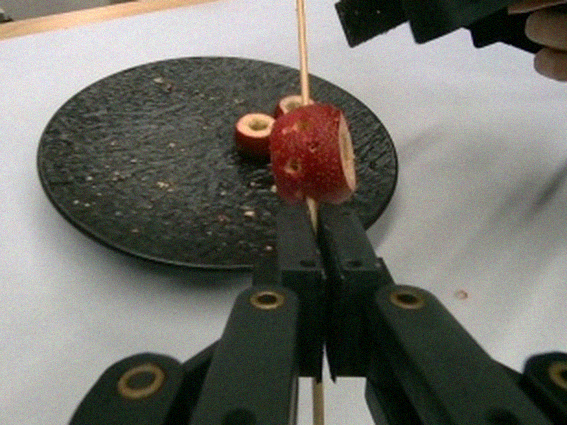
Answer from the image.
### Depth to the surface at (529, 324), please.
~19.8 centimeters

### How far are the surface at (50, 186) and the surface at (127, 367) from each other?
~16.4 centimeters

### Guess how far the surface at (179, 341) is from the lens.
~17.0 centimeters

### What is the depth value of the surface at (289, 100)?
~26.7 centimeters

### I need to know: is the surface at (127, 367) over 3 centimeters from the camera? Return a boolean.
true

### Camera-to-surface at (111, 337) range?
~16.8 centimeters

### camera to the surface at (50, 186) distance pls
~19.2 centimeters

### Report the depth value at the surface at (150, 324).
~17.4 centimeters

